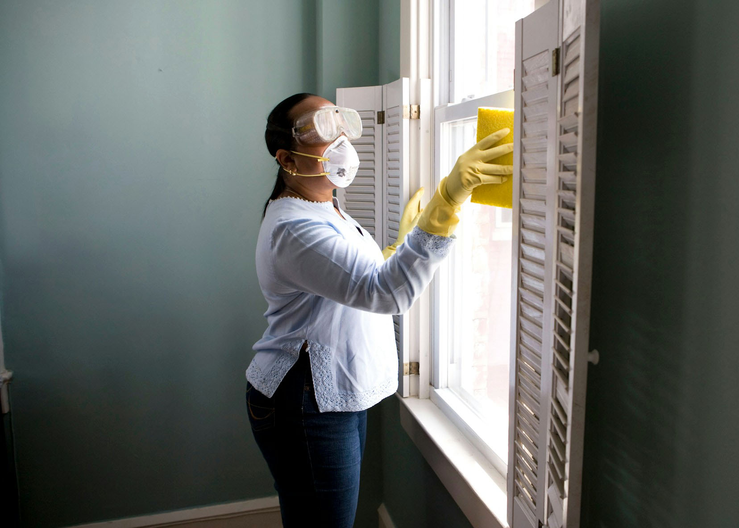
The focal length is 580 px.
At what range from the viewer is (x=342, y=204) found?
78.0 inches

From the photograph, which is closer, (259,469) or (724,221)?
(724,221)

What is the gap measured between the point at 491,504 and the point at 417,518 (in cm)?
72

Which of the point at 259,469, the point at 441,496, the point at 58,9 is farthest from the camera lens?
the point at 259,469

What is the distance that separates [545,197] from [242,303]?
1.59 metres

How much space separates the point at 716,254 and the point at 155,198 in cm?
189

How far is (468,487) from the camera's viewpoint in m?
1.35

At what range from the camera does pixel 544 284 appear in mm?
864

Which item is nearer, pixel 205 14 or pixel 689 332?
pixel 689 332

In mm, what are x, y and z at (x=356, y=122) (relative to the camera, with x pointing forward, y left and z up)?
(1410, 32, 342)

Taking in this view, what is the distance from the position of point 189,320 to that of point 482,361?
47.2 inches

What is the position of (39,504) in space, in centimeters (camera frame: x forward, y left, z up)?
(221, 126, -92)

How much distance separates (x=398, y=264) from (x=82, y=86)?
152 cm

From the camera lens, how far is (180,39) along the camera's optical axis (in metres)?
2.07

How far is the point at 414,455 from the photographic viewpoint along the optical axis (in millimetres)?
1871

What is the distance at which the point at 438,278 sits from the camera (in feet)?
5.58

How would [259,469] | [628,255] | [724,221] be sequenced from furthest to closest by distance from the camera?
[259,469] > [628,255] > [724,221]

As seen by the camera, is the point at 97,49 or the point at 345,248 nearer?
the point at 345,248

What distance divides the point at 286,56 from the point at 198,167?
0.53 m

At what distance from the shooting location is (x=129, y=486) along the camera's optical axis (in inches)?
89.4

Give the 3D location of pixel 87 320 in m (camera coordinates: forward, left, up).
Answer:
(2.15, 1.04, -0.21)

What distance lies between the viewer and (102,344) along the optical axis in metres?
2.17

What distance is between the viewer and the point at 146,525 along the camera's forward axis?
90.4 inches
